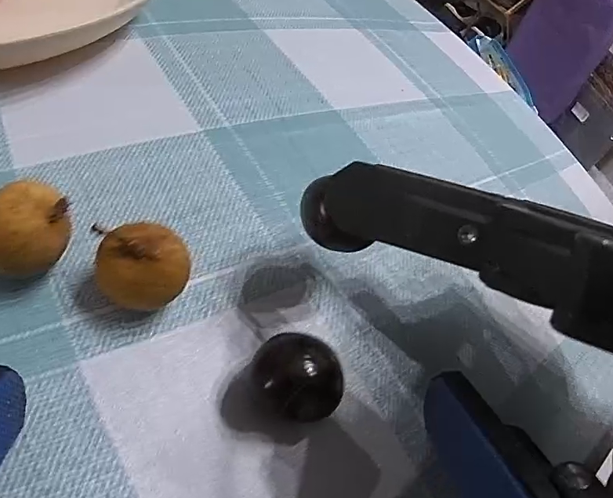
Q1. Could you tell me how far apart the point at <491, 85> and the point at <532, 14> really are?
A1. My estimate is 121.3 cm.

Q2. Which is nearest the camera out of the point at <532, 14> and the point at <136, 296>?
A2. I'd say the point at <136, 296>.

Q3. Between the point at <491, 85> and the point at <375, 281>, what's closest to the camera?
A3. The point at <375, 281>, I think.

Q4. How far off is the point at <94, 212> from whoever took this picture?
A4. Roughly 15.0 cm.

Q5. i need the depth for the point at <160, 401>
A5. Depth: 12.5 cm.

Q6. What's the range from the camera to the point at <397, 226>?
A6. That's 12.6 cm.

